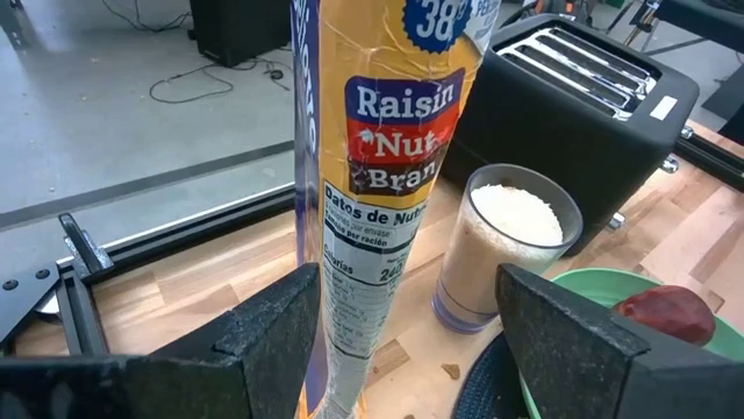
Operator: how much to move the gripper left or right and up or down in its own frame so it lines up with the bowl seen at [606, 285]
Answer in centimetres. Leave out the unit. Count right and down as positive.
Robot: (22.7, 14.7)
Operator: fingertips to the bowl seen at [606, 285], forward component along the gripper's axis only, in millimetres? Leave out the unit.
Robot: 242
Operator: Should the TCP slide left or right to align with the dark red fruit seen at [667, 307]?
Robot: right
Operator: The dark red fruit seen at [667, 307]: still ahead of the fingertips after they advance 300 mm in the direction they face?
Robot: no
